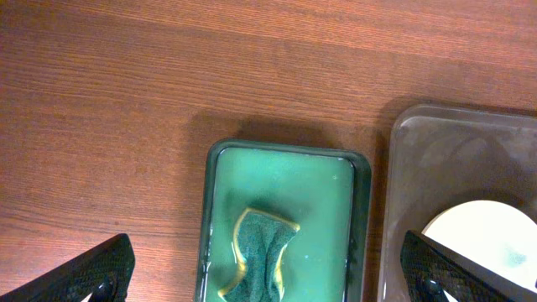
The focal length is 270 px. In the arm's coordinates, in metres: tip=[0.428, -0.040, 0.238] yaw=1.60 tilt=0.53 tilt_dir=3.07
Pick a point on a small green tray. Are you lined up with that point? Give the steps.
Small green tray: at (358, 218)
Going straight down, the gripper lands at: (255, 193)
Offset right in the picture ≈ 0.126 m
Offset up in the picture ≈ -0.029 m
Picture right, in the arm's axes = (cos(yaw), sin(yaw)) = (cos(1.60), sin(1.60)) = (-0.029, 1.000)
Picture up, in the arm's axes = (-sin(yaw), cos(yaw)) = (-1.000, -0.029)
Move = offset right · picture right + offset up · picture up = 0.126 · (-0.029, 1.000) + (-0.029) · (-1.000, -0.029) = (0.025, 0.127) m
Target = tip + move = (0.428, -0.040) + (0.025, 0.127) = (0.453, 0.087) m
Length of the move = √(0.025² + 0.127²) = 0.129 m
Lined up (within 0.02 m)? 0.129 ≥ 0.02, so no
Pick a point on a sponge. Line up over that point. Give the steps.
Sponge: at (263, 231)
Going straight down, the gripper lands at: (255, 193)
Offset right in the picture ≈ 0.011 m
Offset up in the picture ≈ -0.042 m
Picture right, in the arm's axes = (cos(yaw), sin(yaw)) = (cos(1.60), sin(1.60)) = (-0.029, 1.000)
Picture up, in the arm's axes = (-sin(yaw), cos(yaw)) = (-1.000, -0.029)
Move = offset right · picture right + offset up · picture up = 0.011 · (-0.029, 1.000) + (-0.042) · (-1.000, -0.029) = (0.042, 0.012) m
Target = tip + move = (0.428, -0.040) + (0.042, 0.012) = (0.470, -0.028) m
Length of the move = √(0.042² + 0.012²) = 0.044 m
Lined up before moving (within 0.02 m)? 0.044 ≥ 0.02, so no
